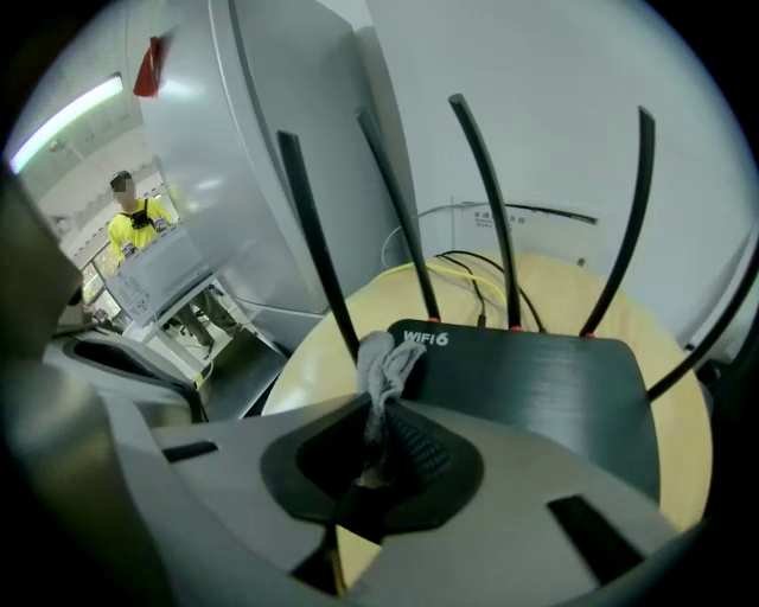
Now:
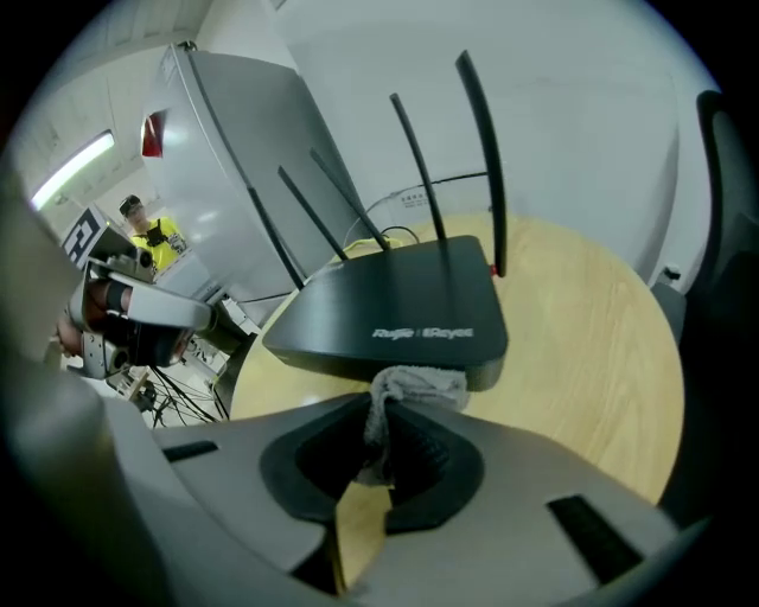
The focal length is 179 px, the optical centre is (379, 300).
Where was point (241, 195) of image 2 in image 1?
[255, 158]
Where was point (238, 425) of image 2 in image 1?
on the gripper
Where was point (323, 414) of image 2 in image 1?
on the gripper
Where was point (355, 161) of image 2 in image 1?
[423, 148]
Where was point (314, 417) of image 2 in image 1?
on the gripper
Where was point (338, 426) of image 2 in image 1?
on the gripper
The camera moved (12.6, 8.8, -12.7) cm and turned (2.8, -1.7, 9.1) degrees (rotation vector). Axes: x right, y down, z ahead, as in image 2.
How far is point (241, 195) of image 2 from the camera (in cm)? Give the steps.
Same point in image 1: (255, 158)
Lens distortion: too large to triangulate
Depth by eye ≈ 31.7 cm
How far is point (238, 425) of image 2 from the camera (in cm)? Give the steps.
Same point in image 1: it moves with the camera, so can't triangulate
Depth by eye ≈ 4.9 cm
